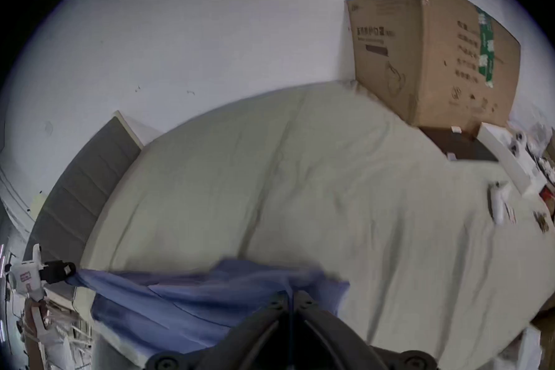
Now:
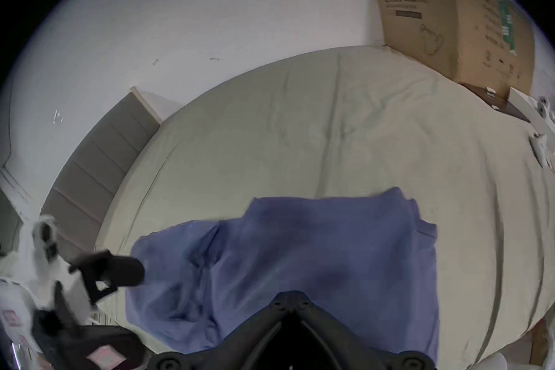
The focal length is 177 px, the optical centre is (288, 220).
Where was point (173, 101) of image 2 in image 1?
[154, 128]
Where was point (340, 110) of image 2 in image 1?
[270, 179]
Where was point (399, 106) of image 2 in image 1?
[325, 173]
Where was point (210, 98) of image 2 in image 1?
[183, 134]
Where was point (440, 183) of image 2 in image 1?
[328, 263]
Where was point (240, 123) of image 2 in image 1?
[196, 181]
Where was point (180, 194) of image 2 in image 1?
[149, 242]
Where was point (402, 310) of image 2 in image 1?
hidden
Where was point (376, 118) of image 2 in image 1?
[297, 191]
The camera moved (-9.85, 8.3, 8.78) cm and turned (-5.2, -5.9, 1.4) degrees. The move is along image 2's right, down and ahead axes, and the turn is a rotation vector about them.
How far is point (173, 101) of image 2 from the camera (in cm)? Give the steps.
Match in image 1: (154, 128)
Lens distortion: too large to triangulate
Depth by eye ≈ 83.4 cm
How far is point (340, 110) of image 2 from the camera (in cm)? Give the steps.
Match in image 1: (270, 179)
Lens distortion: too large to triangulate
Depth by eye ≈ 27.6 cm
